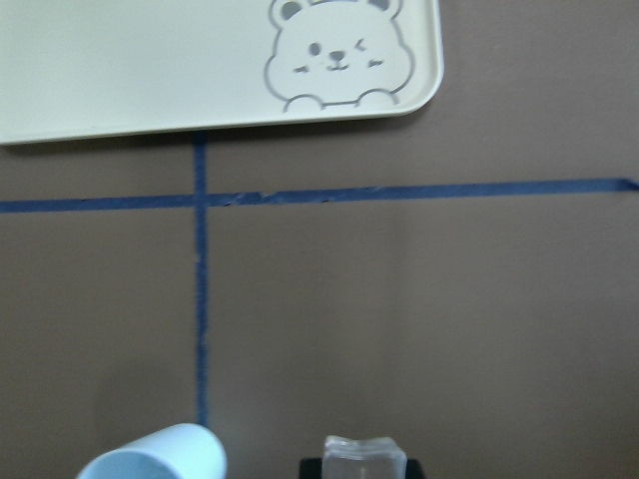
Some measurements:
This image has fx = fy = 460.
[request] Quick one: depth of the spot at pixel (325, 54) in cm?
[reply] 35.4 centimeters
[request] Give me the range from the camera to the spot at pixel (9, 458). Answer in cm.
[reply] 35.6 centimeters
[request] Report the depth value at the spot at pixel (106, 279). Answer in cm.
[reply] 35.9 centimeters
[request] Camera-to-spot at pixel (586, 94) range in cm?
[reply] 33.2 centimeters
